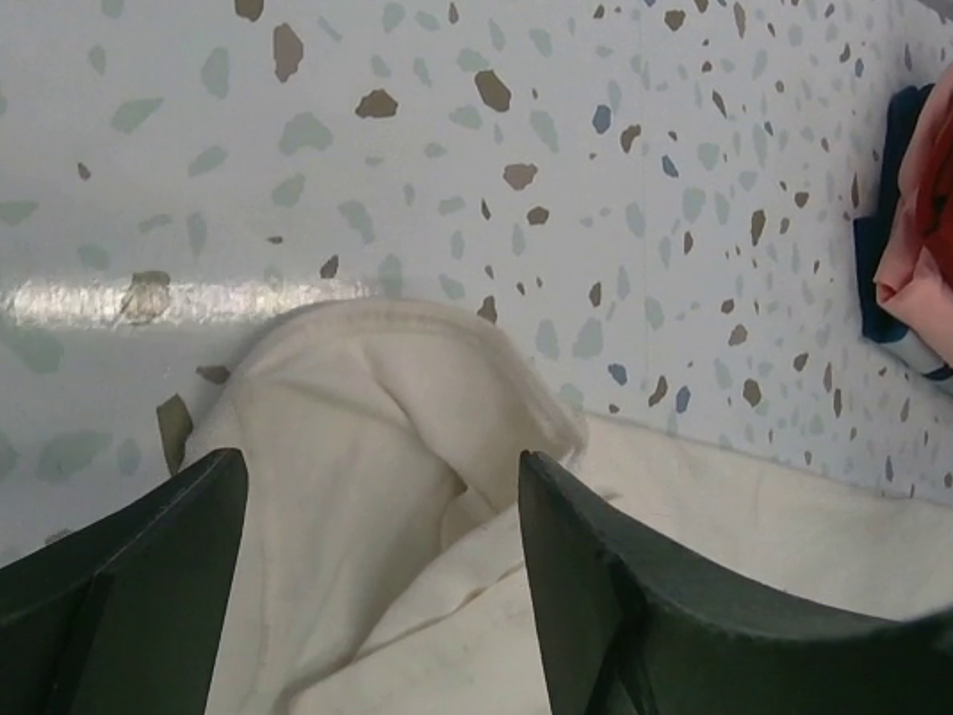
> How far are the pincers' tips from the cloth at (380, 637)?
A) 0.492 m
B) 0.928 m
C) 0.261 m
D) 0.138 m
D
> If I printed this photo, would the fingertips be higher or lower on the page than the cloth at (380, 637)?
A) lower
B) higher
B
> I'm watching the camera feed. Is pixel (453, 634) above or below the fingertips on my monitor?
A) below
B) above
A
